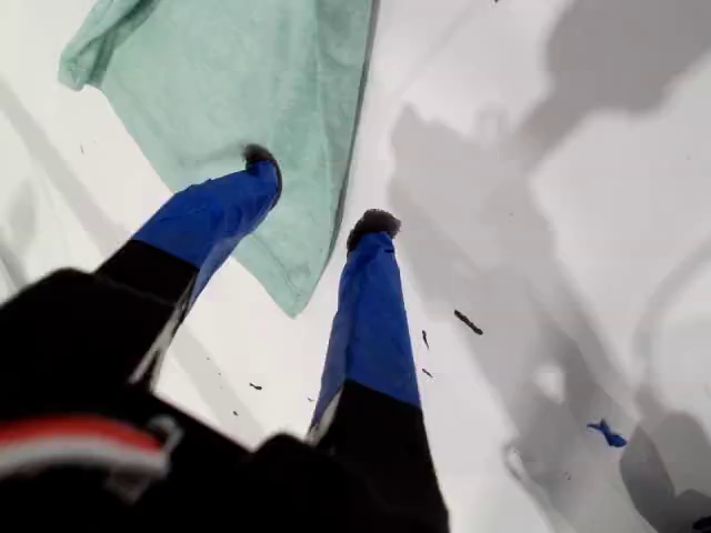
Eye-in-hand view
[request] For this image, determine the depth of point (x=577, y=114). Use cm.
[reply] About 21.2 cm.
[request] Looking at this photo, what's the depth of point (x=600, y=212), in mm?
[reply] I'd say 216 mm.
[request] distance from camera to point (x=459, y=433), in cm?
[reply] I'd estimate 27.1 cm.
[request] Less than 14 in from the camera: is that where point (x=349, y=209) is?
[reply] Yes
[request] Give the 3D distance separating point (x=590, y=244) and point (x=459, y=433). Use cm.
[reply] ~11.3 cm
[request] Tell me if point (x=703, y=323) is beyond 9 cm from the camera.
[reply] Yes
